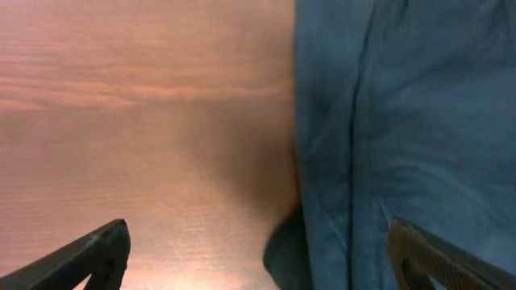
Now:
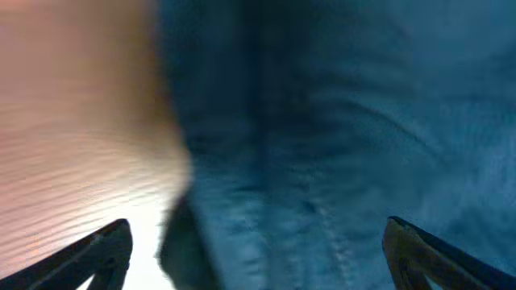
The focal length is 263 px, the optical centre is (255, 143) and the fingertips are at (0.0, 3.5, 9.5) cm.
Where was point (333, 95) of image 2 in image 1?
[402, 161]
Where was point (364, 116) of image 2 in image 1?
[424, 175]
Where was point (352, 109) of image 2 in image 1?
[416, 171]
